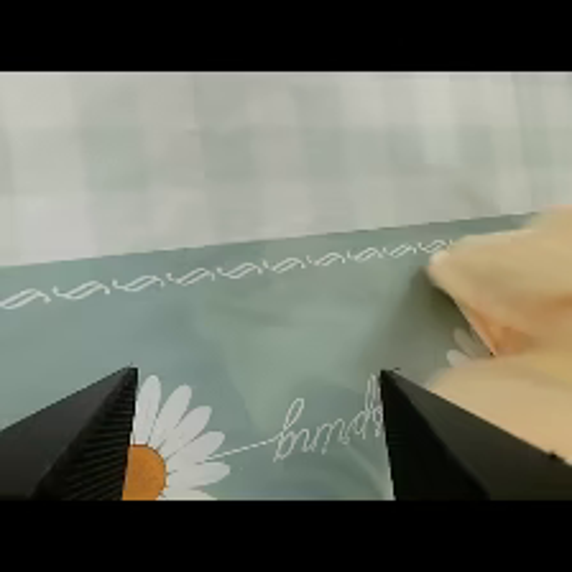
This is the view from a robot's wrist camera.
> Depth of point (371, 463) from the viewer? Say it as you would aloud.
Four hundred thirty-five millimetres.
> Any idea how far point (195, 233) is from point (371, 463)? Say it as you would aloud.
Two hundred four millimetres.
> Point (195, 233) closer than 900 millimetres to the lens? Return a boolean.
True
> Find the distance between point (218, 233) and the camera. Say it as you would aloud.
Three hundred ninety-eight millimetres.
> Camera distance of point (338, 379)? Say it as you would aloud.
Four hundred twenty-nine millimetres.
